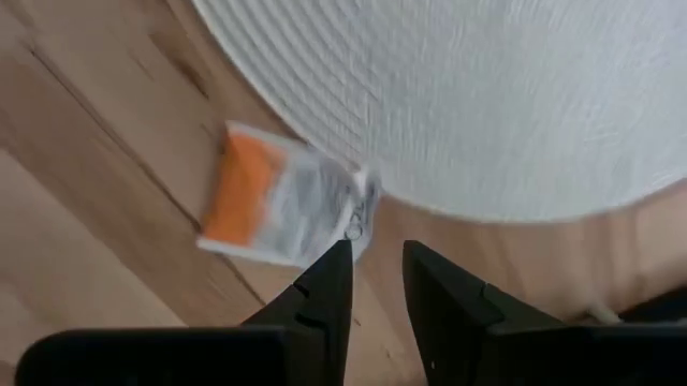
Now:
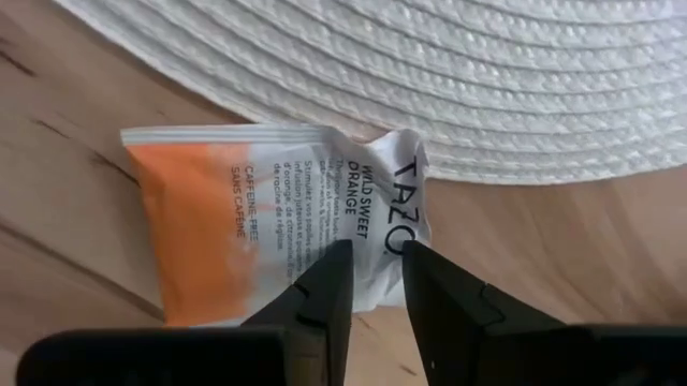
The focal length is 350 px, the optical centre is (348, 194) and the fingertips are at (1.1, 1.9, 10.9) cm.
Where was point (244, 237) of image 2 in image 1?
[266, 198]
